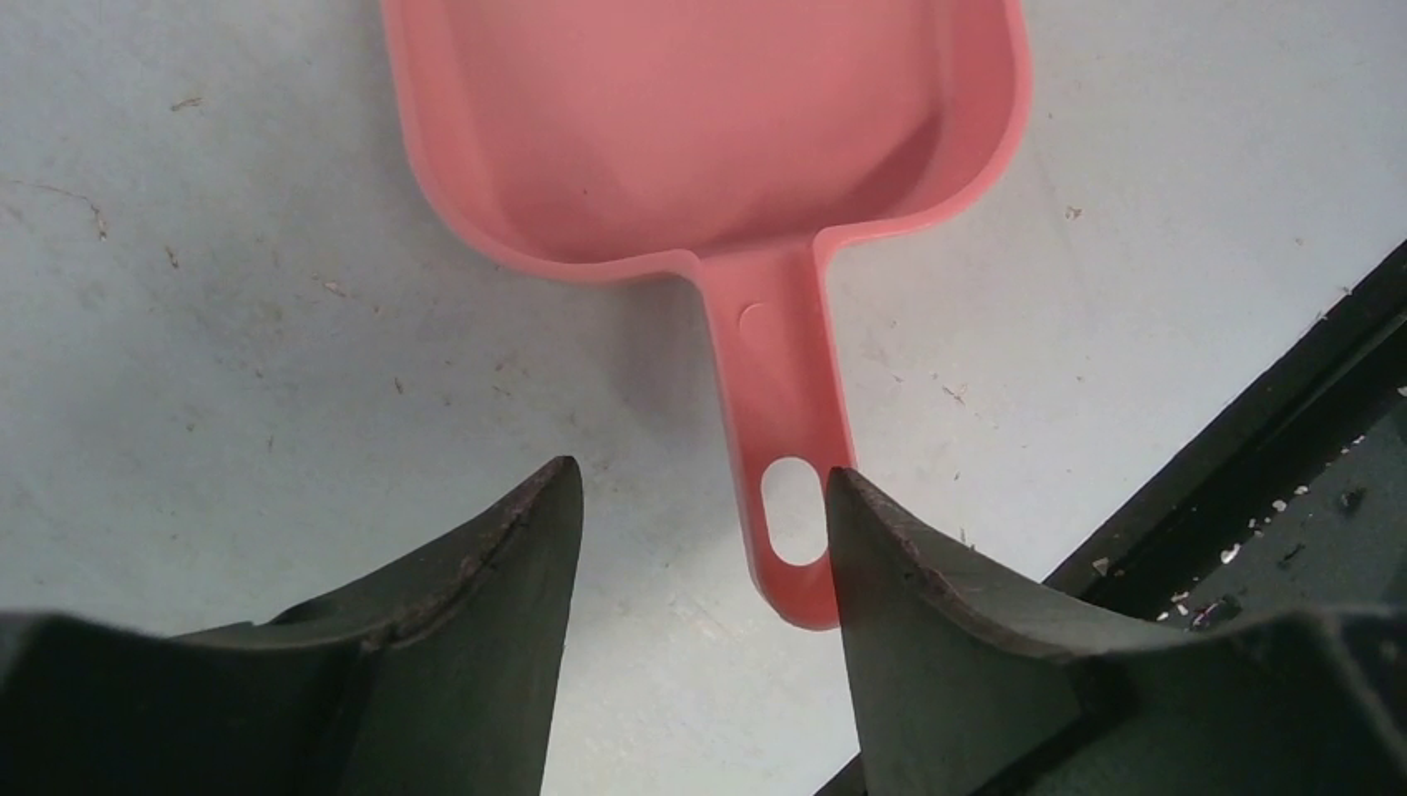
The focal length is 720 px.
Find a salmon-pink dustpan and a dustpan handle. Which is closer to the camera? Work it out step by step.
Salmon-pink dustpan: pixel (701, 140), depth: about 18.2 cm
Dustpan handle: pixel (759, 286), depth: about 15.5 cm
Depths: 15.5 < 18.2
Closer to the camera: dustpan handle
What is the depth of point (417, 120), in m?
0.169
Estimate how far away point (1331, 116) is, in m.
0.194
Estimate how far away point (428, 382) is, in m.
0.182
